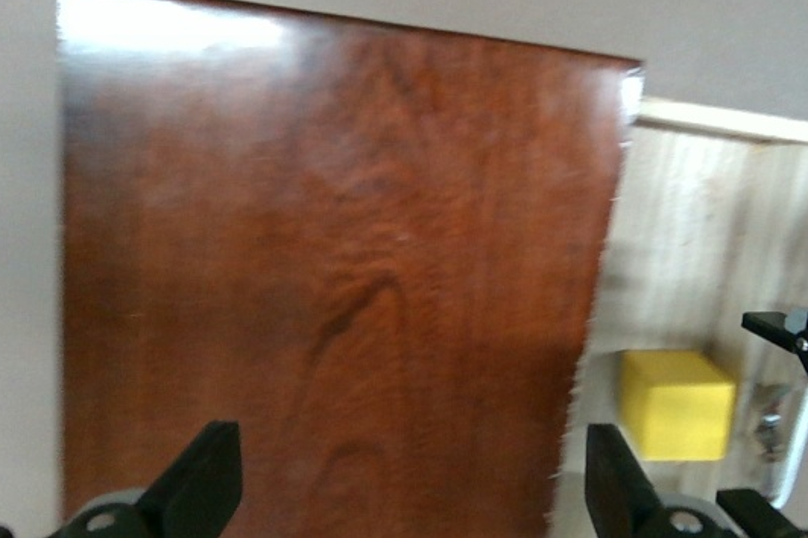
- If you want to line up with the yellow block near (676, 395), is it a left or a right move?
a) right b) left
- a
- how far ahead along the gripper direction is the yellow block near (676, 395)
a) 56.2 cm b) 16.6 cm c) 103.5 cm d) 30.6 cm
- b
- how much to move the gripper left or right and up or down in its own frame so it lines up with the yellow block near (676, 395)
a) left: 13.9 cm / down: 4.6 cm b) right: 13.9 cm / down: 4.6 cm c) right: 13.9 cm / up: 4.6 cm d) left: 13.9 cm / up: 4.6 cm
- b
